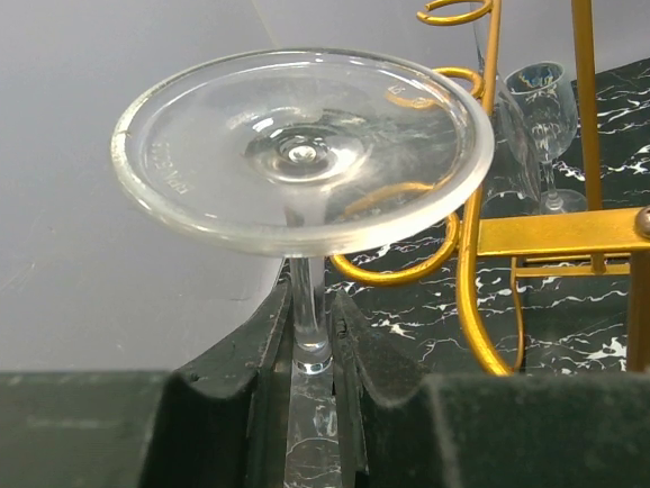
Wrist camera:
How far off is the surface at (144, 242) from whoever took this picture? Answer: Around 20.5 inches.
How far off is the surface at (143, 6) from whoever took this picture? Answer: Around 22.8 inches.
How far off is the surface at (441, 413) from whoever took this picture? Answer: Around 1.3 inches.
